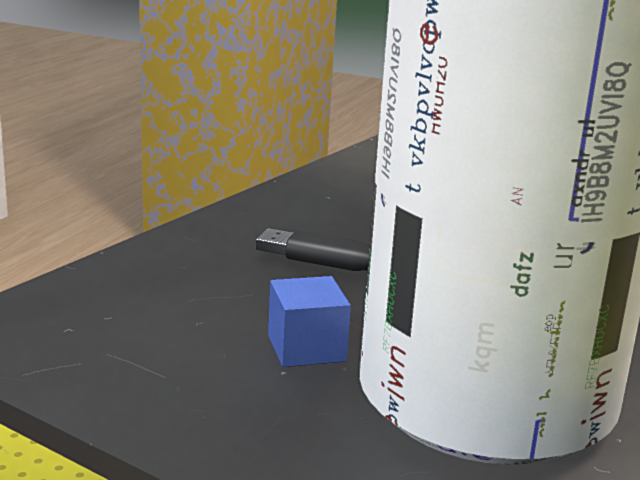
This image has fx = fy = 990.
which farther the point at <278, 146> or the USB stick at <316, 248> ... point at <278, 146>
which farther the block at <308, 321> or the point at <64, 154> ... point at <64, 154>
which farther the point at <359, 279> or the point at <392, 167> ... point at <359, 279>
which farther the point at <512, 139> or the point at <16, 299> ... point at <16, 299>
the point at <24, 449> camera range (centimeters) ... 56
the block at <308, 321> → the USB stick at <316, 248> length (centimeters) ... 7
distance between the point at <392, 167> and the point at <512, 139> (centimeters) ... 4
